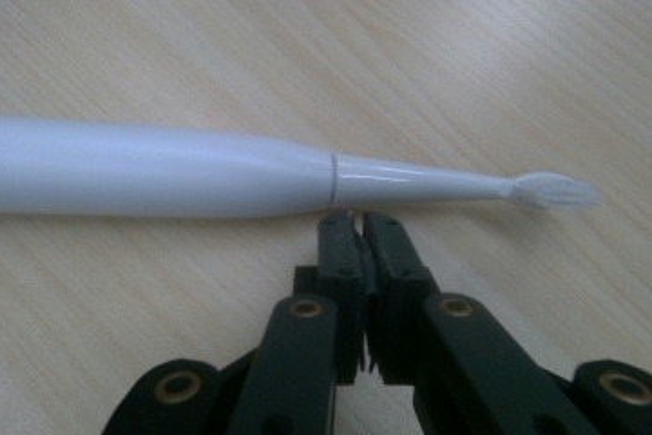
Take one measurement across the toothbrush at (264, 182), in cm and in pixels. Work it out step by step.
Actual span ≈ 2.3 cm
Edge pixels: (264, 216), (266, 139)
Span in pixels = √((266 - 264)² + (216 - 139)²) = 77 px
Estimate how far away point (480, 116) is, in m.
0.15
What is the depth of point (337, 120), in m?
0.14
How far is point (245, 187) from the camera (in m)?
0.11
